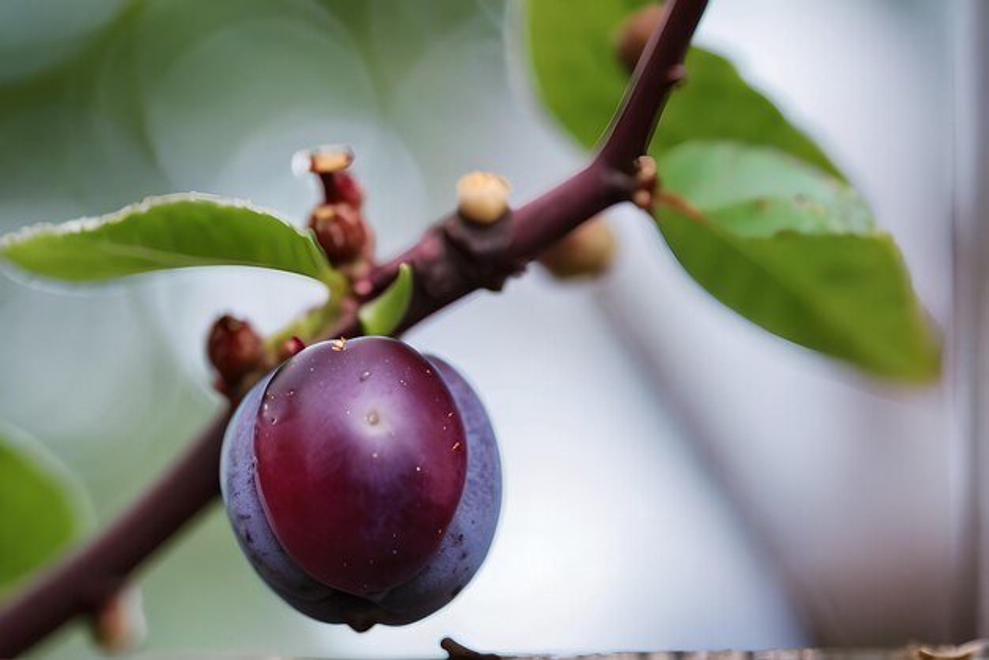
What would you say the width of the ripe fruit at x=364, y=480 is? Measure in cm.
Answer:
3.7 cm.
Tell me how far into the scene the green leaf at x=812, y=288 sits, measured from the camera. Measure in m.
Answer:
0.293 m.
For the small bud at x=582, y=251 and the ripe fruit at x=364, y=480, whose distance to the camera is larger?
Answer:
The small bud.
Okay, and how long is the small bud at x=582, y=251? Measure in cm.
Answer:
1.3 cm.
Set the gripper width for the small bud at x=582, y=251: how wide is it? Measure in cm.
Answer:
0.8 cm.
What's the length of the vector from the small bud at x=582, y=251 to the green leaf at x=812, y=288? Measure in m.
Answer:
0.040 m.
